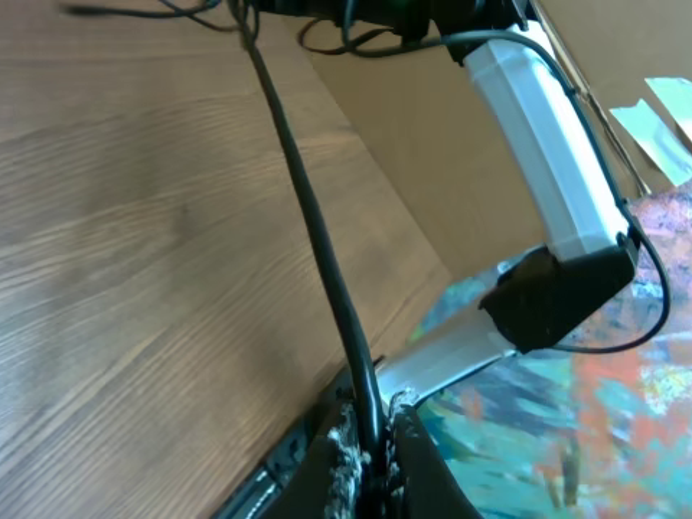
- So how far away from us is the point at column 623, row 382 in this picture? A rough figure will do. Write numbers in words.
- Ninety-nine centimetres
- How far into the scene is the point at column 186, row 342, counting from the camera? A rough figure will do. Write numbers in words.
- Sixty centimetres
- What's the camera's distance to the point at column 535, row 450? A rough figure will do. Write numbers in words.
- One hundred nineteen centimetres
